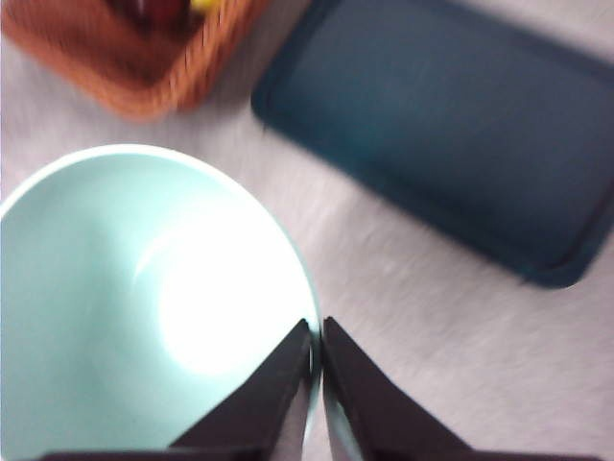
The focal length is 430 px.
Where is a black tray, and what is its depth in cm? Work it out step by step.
Pixel: (470, 119)
Edge pixels: (406, 208), (509, 26)
Size in pixels = sqrt((509 - 406)**2 + (208 - 26)**2) = 209 px
Physical size ~ 15.2 cm
Depth = focal length * physical size / size in pixels = 430 * 15.2 / 209 = 31.3 cm
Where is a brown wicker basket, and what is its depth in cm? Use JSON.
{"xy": [144, 76], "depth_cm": 37.0}
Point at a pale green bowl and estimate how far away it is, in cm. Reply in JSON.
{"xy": [154, 283], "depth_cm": 17.9}
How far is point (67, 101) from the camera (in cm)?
39.1
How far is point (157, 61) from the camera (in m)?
0.370
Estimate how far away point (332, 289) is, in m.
0.307
